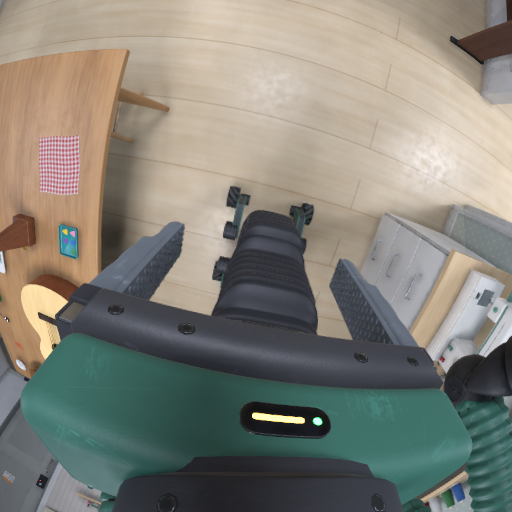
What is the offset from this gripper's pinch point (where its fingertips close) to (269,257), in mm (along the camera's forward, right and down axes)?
(696, 42, 5)

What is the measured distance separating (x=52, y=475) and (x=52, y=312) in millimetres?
2512

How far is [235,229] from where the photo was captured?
126.4 centimetres

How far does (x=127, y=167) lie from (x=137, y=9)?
1048 millimetres

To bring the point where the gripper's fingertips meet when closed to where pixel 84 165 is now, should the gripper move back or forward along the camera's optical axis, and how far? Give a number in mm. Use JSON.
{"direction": "forward", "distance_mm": 515}

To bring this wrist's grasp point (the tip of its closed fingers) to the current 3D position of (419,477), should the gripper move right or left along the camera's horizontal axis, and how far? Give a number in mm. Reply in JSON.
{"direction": "right", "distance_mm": 34}

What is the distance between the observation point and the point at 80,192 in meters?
0.735

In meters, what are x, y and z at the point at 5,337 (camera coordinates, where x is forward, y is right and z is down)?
(1.046, -1.513, 0.492)

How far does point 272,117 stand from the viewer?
4.270 feet

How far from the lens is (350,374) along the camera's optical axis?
63mm

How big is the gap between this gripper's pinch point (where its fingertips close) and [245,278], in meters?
0.538

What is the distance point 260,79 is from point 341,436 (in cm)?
153.4

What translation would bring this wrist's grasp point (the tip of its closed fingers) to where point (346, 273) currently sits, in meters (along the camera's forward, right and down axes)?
(-0.019, 0.056, 0.011)

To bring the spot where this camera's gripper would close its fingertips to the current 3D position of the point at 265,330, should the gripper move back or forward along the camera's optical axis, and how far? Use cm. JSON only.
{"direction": "back", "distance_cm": 11.2}

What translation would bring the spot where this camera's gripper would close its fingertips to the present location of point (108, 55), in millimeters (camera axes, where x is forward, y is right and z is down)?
(378, -456, -615)

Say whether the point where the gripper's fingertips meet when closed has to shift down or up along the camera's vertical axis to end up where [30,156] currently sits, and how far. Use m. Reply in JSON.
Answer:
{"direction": "up", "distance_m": 0.363}

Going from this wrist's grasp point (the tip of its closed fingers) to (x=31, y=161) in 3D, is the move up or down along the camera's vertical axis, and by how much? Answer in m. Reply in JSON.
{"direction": "up", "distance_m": 0.345}

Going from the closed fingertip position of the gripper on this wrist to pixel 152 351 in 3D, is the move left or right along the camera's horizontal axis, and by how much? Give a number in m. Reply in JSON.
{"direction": "left", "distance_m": 0.027}

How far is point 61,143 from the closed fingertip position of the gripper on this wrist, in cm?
89.3

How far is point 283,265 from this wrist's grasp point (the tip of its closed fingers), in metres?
0.666
